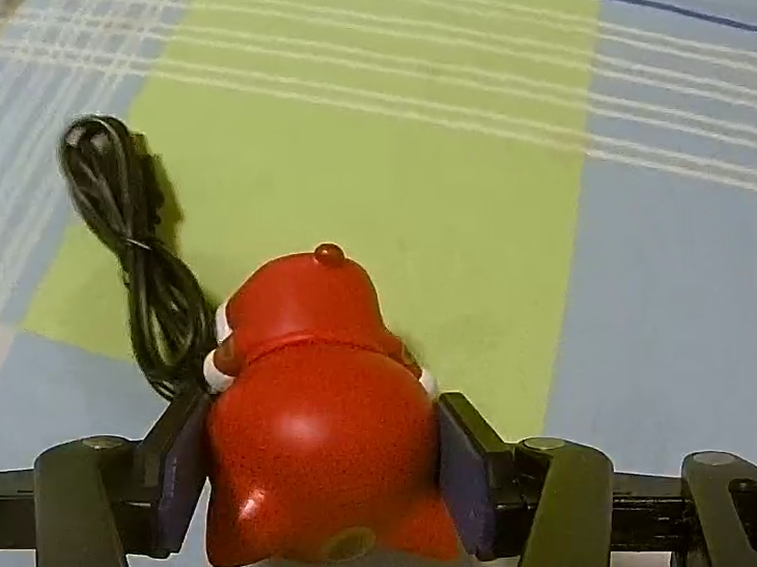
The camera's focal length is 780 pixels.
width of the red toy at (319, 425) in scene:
4 centimetres
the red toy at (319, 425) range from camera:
12 centimetres
